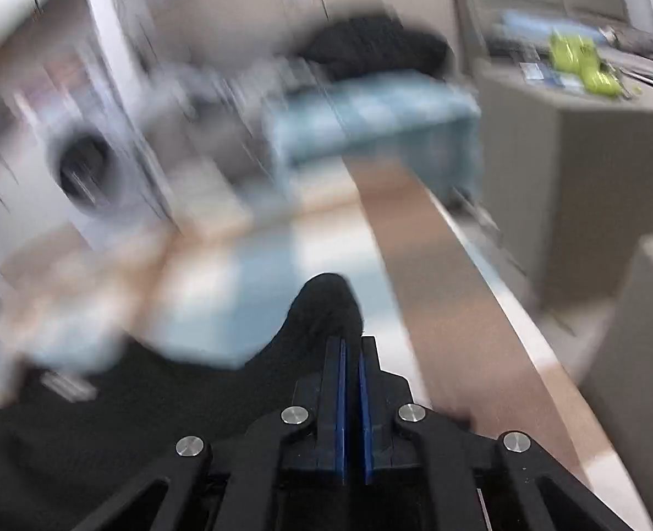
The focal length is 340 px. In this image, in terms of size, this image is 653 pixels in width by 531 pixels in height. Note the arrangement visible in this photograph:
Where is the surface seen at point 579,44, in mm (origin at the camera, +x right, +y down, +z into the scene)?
(553, -499, 467)

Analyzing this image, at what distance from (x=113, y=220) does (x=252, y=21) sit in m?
1.709

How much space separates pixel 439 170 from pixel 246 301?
0.906 meters

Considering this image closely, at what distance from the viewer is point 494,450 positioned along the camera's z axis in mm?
64

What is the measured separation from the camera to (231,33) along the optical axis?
6.429ft

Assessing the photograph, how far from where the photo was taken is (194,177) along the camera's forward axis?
57.85 inches

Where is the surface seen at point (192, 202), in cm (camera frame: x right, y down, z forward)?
(-58.4, -27.2, 136.4)

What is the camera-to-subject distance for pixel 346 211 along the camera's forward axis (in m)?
0.348

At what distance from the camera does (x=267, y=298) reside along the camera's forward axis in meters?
0.277

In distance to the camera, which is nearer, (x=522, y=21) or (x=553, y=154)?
(x=553, y=154)

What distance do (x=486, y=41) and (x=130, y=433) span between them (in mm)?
3185

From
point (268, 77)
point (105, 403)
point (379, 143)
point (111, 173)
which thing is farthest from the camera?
point (111, 173)

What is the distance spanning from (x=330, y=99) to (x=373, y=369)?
128.4 cm

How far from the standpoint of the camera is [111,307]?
1.052ft

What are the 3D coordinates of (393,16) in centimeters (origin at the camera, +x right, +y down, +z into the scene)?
(33.3, -133.3, 141.4)

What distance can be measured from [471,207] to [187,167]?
1345mm

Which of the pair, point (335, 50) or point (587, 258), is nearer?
point (587, 258)

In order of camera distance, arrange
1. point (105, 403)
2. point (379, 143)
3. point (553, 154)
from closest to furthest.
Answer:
point (105, 403), point (553, 154), point (379, 143)

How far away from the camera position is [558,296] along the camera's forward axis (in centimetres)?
65.1

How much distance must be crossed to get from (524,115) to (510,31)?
2.530 m

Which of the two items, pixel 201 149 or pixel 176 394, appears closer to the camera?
pixel 176 394

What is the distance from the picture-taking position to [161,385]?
208mm

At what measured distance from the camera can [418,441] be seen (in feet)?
0.222
